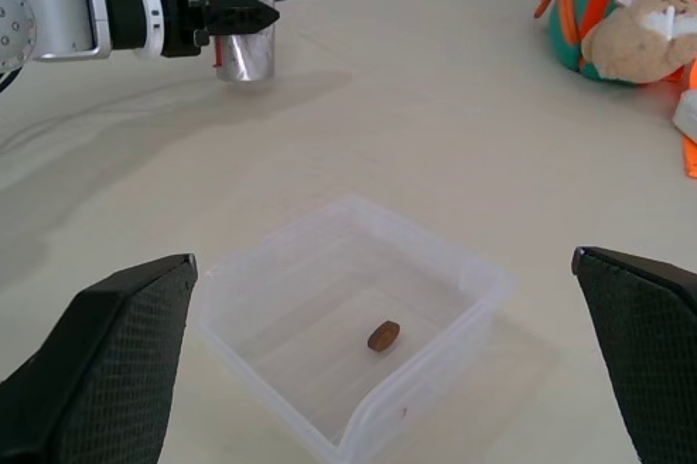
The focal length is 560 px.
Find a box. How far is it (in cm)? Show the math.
Position in the image: (293, 306)
Opposite edges: (280, 230), (437, 395)
Size in the image = sqrt((437 - 280)^2 + (395 - 230)^2) = 228 px
True size: about 10.8 cm
Distance from the camera = focal length * true size / size in the image = 560 * 10.8 / 228 = 26.5 cm
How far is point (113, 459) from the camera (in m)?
0.067
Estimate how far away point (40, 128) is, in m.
0.450
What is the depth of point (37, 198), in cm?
37.1
